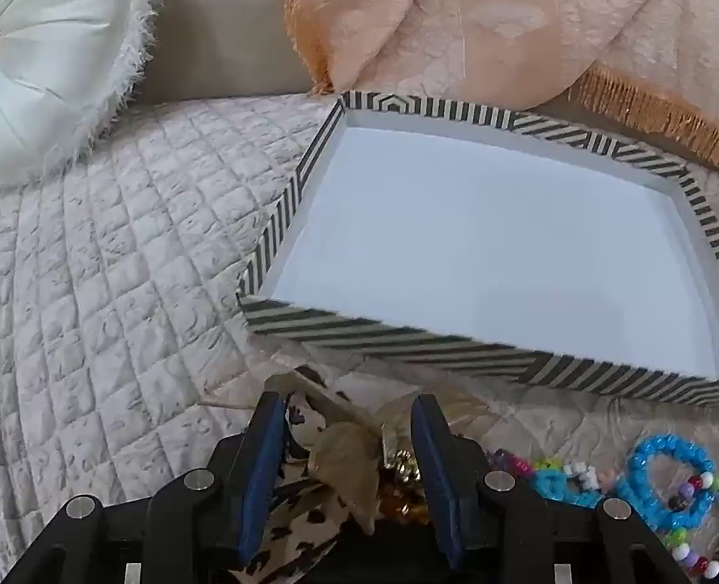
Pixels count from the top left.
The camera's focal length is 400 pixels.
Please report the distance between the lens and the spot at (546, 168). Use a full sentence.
The z-distance from the camera to the spot at (546, 168) is 12.1 in.
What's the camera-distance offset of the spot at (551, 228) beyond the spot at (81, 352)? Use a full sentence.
The range offset of the spot at (551, 228) beyond the spot at (81, 352) is 2.1 in.
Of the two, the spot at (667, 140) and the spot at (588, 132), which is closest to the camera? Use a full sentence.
Weighing the spot at (667, 140) against the spot at (588, 132) for camera distance, the nearer is the spot at (588, 132).
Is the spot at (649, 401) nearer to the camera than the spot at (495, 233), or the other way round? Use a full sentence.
Weighing the spot at (495, 233) against the spot at (649, 401) for camera distance, the nearer is the spot at (649, 401).
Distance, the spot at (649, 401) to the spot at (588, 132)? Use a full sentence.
The actual distance between the spot at (649, 401) and the spot at (588, 132) is close to 9.0 in.
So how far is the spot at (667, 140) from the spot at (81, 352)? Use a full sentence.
Taking depth into account, the spot at (667, 140) and the spot at (81, 352) are 23.6 in apart.
